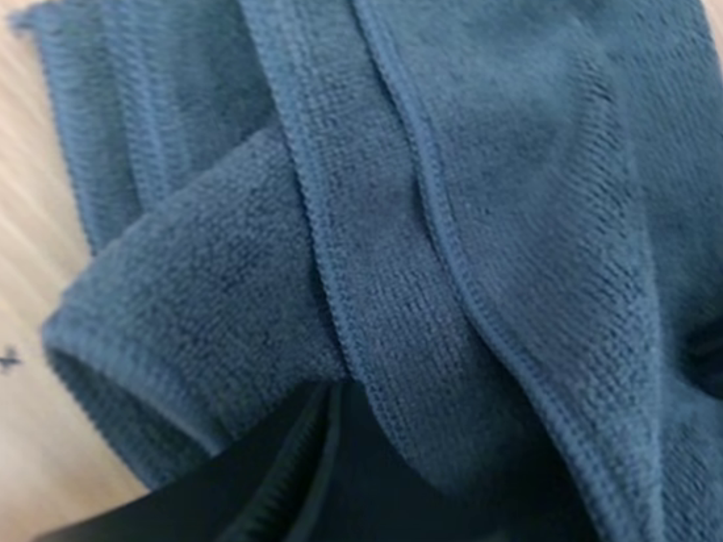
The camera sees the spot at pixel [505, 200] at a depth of 13.8 centimeters.
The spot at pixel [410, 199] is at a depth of 13.2 centimeters.
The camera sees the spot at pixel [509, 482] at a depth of 12.6 centimeters.
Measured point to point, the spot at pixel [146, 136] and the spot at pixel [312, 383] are 7.3 centimeters apart.
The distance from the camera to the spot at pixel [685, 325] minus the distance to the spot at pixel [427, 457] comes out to 3.3 centimeters.
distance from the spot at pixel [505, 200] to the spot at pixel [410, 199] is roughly 2.7 centimeters
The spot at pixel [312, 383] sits 11.8 centimeters from the camera.
